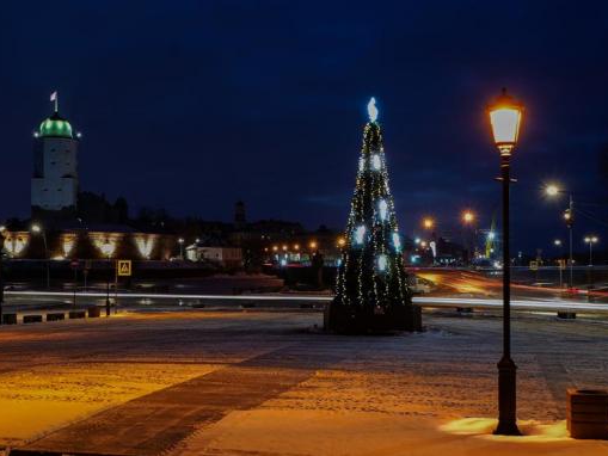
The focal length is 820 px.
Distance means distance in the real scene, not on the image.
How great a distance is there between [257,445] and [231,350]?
1193cm

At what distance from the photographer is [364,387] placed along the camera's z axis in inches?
592

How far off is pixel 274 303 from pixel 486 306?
15.6 metres

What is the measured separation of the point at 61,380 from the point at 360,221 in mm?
14216

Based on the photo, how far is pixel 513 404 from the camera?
10497 millimetres

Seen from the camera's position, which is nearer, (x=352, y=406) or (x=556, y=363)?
(x=352, y=406)

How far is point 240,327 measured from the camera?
1235 inches

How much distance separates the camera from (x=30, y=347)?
23.3m

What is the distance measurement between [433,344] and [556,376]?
24.0ft

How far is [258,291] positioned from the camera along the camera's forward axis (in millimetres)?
71891

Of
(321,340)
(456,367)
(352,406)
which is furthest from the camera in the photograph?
(321,340)

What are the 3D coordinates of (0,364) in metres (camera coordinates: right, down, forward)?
(-7.05, 3.18, 18.73)

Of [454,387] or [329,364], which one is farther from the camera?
[329,364]

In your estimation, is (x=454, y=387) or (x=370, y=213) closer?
(x=454, y=387)

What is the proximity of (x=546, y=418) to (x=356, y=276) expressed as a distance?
16.2 metres

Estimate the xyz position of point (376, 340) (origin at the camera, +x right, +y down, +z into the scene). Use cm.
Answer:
(223, 347, 2528)

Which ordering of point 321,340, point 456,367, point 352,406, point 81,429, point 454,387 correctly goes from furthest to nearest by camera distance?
point 321,340 > point 456,367 > point 454,387 > point 352,406 > point 81,429

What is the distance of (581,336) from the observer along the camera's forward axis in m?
27.9

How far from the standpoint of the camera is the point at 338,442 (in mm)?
10172

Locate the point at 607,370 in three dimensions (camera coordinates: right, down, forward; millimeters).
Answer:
(6527, 3076, 17971)

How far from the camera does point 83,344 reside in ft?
79.7

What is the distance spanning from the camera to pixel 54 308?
167 ft

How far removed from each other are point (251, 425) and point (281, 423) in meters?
0.45
